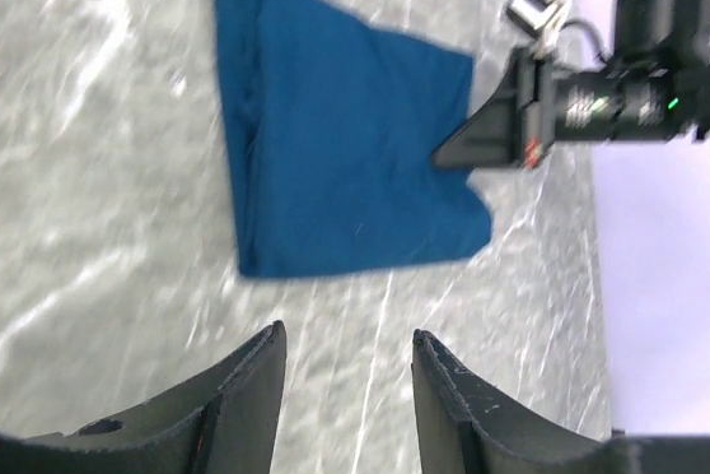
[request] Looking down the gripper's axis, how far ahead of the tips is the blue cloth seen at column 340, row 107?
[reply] 10.3 inches
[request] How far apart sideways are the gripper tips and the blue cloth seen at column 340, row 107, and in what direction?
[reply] left: 0.7 inches
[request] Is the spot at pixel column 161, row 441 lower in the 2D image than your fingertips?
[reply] yes
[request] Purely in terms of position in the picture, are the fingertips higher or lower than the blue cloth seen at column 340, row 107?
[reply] lower
